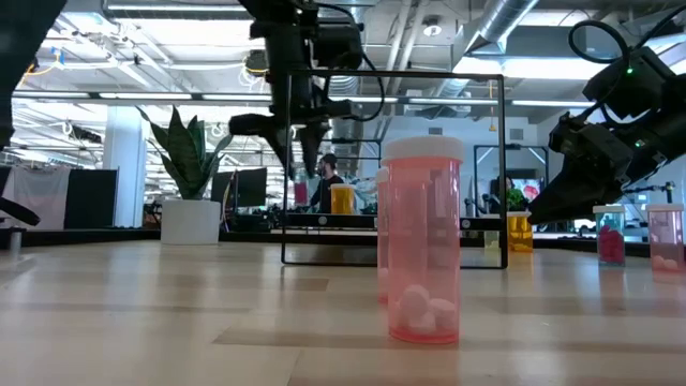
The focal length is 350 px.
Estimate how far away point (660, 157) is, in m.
0.384
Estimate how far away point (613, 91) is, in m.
0.421
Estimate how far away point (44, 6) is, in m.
0.406
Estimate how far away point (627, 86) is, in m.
0.409
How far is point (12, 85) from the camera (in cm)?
40.9
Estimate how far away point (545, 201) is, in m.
0.413
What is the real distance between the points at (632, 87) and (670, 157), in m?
0.089
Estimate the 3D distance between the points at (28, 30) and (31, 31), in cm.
0.5
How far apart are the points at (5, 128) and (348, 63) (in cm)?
42.8
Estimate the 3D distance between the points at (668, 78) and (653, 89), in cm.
3.3
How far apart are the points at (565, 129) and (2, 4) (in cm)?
67.2
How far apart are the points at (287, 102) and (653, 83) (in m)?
0.434
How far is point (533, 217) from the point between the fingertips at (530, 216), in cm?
2.5
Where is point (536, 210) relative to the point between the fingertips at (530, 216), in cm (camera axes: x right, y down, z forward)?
-0.8, -0.8, -2.8
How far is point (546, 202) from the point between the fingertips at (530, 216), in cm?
3.8
